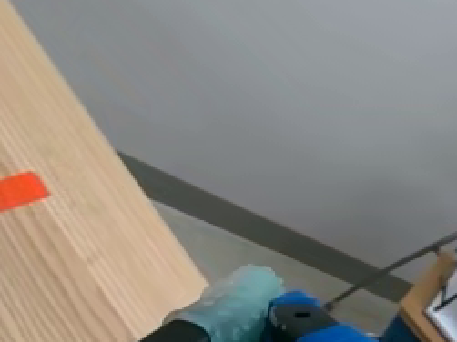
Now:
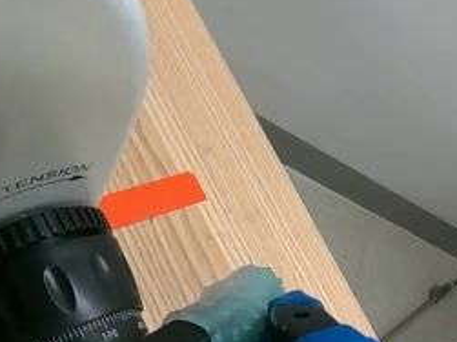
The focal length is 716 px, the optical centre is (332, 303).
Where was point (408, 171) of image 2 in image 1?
[277, 196]
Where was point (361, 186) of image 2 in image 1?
[234, 215]
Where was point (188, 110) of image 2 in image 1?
[26, 116]
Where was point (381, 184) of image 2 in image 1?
[253, 211]
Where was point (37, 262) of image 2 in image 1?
out of view
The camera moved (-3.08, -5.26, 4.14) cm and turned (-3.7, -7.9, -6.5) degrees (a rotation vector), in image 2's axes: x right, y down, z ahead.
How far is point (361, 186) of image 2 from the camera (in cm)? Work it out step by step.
In image 1: (234, 215)
Lens distortion: small
With the camera's turn undone = (234, 215) rotated by (3.7, 7.9, 6.5) degrees = (346, 164)
Parallax in y = 164 − 186 = -22 px
Pixels from centre = 164 − 303 = -139 px
Depth = (focal length × move down − pixels from centre × move ahead) ÷ parallax = (716 × (-5.26) − (-139) × 4.14) ÷ (-22) = (-3766.16 − (-575.46)) ÷ (-22) = -3190.7 ÷ (-22) = 145.0 cm
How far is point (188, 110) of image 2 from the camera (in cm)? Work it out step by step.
In image 1: (26, 116)
Lens distortion: small
With the camera's turn undone = (26, 116) rotated by (3.7, 7.9, 6.5) degrees = (157, 48)
Parallax in y = 48 − 110 = -62 px
Pixels from centre = 48 − 303 = -255 px
Depth = (focal length × move down − pixels from centre × move ahead) ÷ parallax = (716 × (-5.26) − (-255) × 4.14) ÷ (-62) = (-3766.16 − (-1055.7)) ÷ (-62) = -2710.46 ÷ (-62) = 43.7 cm
